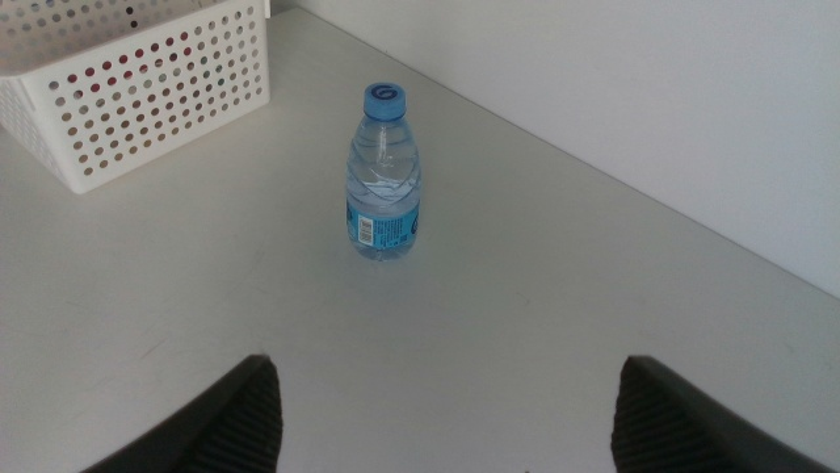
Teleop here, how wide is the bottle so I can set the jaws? 6.2 centimeters.
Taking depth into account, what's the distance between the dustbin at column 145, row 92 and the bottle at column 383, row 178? 25.6 centimeters.
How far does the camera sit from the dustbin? 55.9 centimeters.
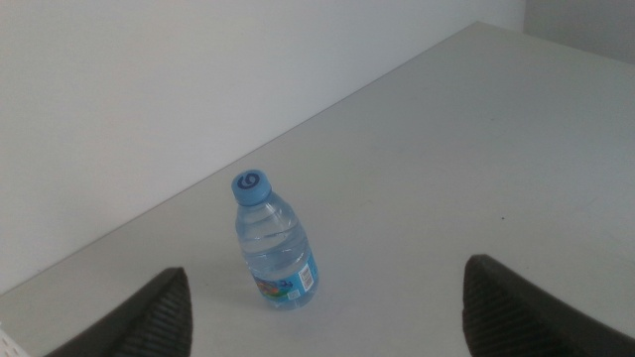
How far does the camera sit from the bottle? 41.6 centimeters.
